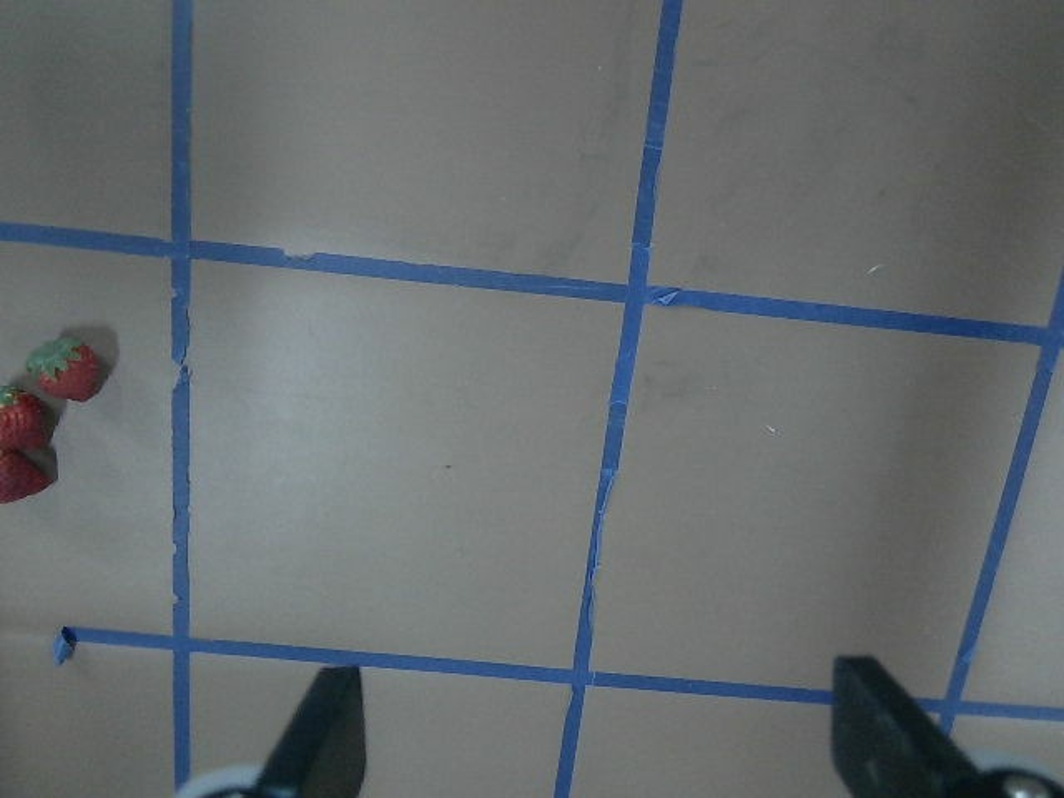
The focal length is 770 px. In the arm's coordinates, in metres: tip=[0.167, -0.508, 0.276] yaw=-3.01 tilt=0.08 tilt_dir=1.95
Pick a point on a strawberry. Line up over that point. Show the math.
Strawberry: at (64, 366)
Going straight down, the gripper lands at: (550, 413)
Offset right in the picture ≈ -0.248 m
Offset up in the picture ≈ 0.038 m
Picture right, in the arm's axes = (cos(yaw), sin(yaw)) = (cos(-3.01), sin(-3.01)) = (-0.991, -0.131)
Picture up, in the arm's axes = (-sin(yaw), cos(yaw)) = (0.131, -0.991)
Move = offset right × picture right + offset up × picture up = -0.248 × (-0.991, -0.131) + 0.038 × (0.131, -0.991) = (0.251, -0.005) m
New position = tip + move = (0.167, -0.508) + (0.251, -0.005) = (0.418, -0.513) m
Distance to move = √(0.251² + (-0.005)²) = 0.251 m
Lined up before moving (within 0.02 m)? 0.251 ≥ 0.02, so no
